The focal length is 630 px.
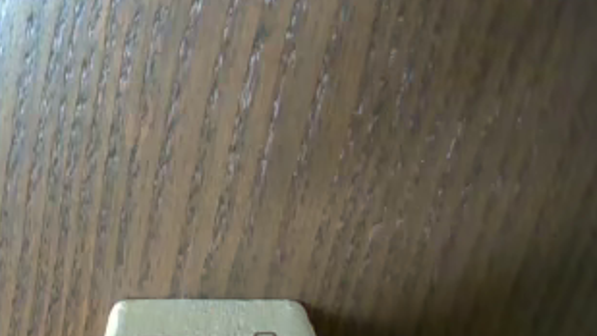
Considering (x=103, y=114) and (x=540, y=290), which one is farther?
(x=540, y=290)

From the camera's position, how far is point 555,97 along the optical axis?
9.9 cm

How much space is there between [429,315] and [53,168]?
64mm

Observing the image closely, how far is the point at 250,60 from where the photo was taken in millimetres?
89

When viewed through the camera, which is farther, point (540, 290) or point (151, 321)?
point (540, 290)

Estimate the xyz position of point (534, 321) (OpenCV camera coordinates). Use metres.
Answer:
(0.038, 0.025, 0.109)

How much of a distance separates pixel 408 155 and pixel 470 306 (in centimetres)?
2.8

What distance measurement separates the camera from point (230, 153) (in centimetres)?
9.2

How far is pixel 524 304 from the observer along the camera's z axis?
0.108 metres

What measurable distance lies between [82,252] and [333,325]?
0.042 metres

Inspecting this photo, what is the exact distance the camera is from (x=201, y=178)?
9.2cm

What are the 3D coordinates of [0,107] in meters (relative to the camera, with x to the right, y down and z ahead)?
(-0.041, -0.009, 0.083)

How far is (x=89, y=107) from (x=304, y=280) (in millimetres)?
42

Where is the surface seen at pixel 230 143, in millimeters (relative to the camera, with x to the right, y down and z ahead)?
(-10, -3, 92)

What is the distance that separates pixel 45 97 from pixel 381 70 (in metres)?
0.047

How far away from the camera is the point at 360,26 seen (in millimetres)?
90

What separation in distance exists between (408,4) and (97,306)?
63 mm

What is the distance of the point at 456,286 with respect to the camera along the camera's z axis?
0.104m

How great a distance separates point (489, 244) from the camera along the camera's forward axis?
103mm

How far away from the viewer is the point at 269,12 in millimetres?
88
